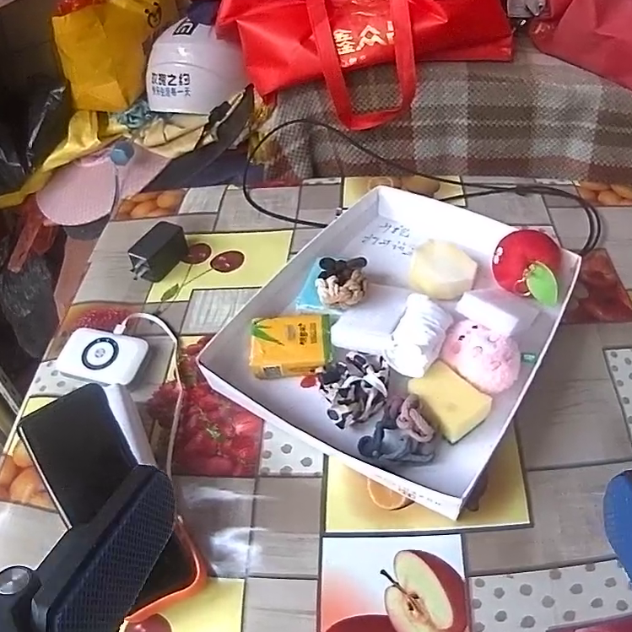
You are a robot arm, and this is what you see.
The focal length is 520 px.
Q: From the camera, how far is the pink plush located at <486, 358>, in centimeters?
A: about 42.1 cm
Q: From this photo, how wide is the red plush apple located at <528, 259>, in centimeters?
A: about 6.7 cm
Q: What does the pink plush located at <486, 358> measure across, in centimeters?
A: about 6.7 cm
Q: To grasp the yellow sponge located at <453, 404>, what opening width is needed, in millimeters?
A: about 42 mm
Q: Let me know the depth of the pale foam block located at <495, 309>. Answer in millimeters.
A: about 429 mm
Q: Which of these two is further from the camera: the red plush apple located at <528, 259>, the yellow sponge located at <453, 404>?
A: the red plush apple
